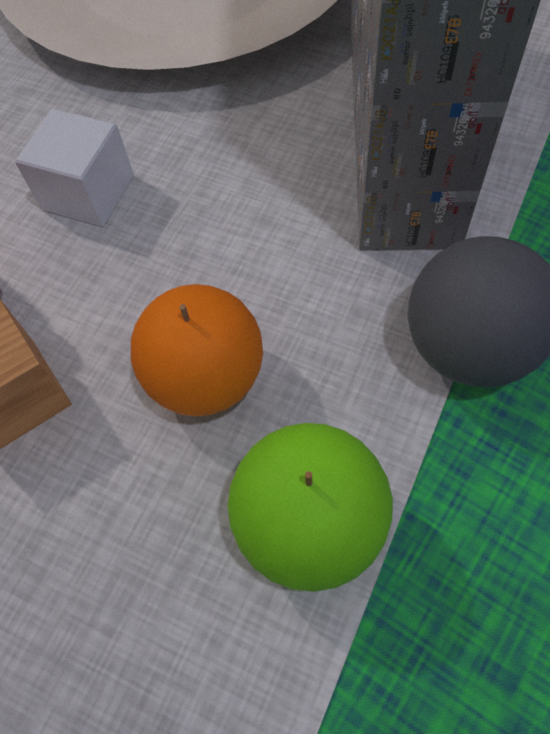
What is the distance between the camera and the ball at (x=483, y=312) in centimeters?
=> 27.0 cm
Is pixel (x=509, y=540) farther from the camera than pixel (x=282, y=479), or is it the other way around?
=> Pixel (x=509, y=540)
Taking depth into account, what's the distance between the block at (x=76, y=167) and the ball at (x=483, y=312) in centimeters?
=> 21.4 cm
